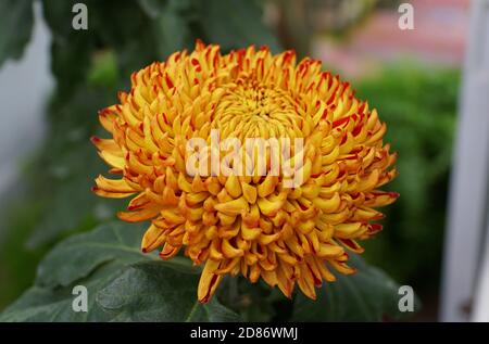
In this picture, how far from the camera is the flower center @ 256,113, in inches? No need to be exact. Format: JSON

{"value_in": 17}

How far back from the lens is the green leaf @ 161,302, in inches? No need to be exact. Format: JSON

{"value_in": 18}

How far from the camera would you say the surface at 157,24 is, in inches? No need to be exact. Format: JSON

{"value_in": 25}

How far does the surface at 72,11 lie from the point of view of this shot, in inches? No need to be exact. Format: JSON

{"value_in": 24}

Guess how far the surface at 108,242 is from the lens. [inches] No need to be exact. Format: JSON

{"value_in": 21}

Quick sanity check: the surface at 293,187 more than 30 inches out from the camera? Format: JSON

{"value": false}

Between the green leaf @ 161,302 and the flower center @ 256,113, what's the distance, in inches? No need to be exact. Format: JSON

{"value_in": 4}

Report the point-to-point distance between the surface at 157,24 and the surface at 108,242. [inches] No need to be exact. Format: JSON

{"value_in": 6}

